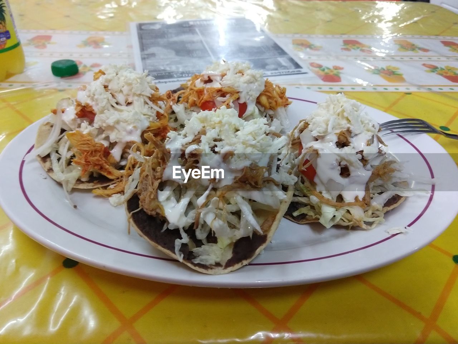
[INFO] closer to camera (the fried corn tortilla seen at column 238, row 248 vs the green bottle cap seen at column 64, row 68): fried corn tortilla
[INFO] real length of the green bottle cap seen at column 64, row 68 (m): 0.033
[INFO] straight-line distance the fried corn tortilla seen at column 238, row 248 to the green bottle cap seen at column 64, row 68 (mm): 368
